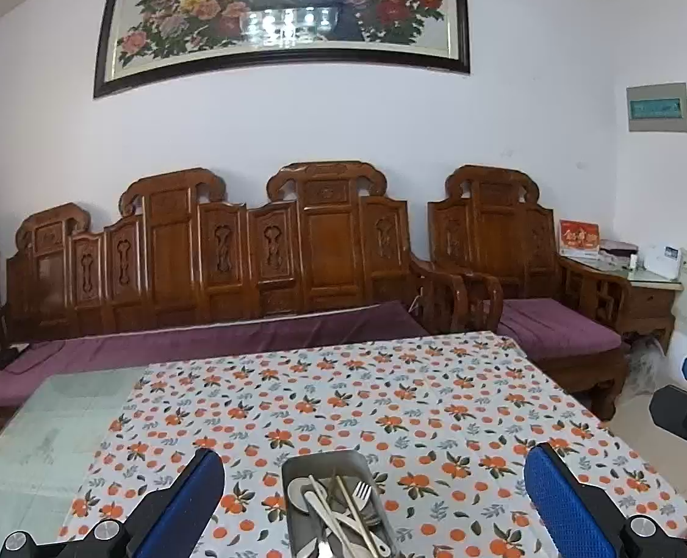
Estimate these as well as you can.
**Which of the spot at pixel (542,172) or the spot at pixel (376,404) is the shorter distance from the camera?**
the spot at pixel (376,404)

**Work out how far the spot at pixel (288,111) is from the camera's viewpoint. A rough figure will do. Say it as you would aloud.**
one hundred fifty-six centimetres

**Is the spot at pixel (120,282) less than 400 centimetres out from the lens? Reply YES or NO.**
YES

